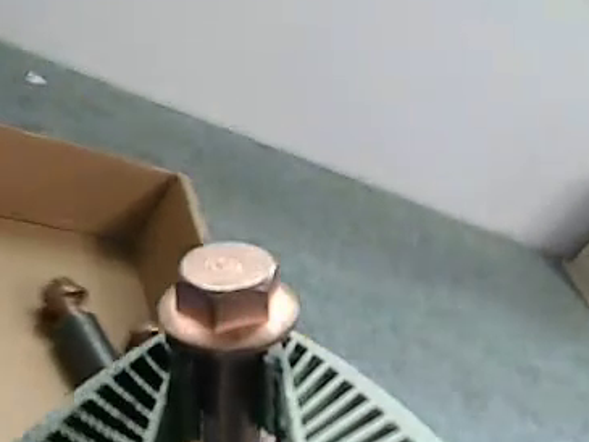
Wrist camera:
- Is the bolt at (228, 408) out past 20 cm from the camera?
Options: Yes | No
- No
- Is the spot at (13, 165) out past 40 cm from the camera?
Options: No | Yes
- No
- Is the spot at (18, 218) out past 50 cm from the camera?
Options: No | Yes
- No
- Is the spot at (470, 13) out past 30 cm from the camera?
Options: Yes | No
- Yes
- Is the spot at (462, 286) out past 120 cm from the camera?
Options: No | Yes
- No
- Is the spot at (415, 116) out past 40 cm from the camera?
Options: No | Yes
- Yes
